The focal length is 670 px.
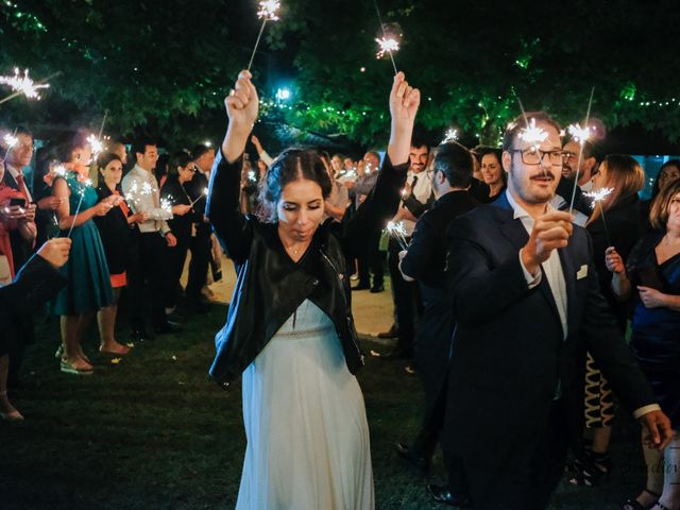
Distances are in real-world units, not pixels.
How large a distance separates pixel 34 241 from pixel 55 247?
437 centimetres

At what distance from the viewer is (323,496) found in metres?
3.15

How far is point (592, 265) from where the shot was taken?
329cm

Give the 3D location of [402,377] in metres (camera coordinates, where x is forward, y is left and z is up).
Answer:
(7.37, -0.68, -1.35)

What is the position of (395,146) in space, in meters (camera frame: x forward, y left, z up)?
(3.16, -0.26, 0.51)

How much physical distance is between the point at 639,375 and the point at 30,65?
1070 cm

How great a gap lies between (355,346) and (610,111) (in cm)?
1221

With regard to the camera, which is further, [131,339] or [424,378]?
[131,339]

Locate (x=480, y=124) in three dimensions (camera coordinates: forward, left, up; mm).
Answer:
(15602, -3271, 3024)

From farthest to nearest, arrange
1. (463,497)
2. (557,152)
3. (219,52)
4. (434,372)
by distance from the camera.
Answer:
(219,52) > (434,372) > (463,497) > (557,152)

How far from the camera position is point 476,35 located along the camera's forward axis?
13.0 metres

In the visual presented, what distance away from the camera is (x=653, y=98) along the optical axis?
43.5 feet

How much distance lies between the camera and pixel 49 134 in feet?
55.1

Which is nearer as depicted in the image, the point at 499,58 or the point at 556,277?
the point at 556,277

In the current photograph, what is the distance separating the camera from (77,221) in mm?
7008

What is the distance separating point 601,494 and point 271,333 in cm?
312

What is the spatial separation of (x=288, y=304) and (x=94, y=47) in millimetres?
9980

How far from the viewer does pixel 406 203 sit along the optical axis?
7.75m

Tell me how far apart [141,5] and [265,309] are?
1030 cm

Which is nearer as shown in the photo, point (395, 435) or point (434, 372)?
point (434, 372)

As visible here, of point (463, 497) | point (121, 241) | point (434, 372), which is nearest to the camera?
point (463, 497)

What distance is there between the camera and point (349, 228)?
11.2 feet

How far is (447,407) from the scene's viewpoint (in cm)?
326
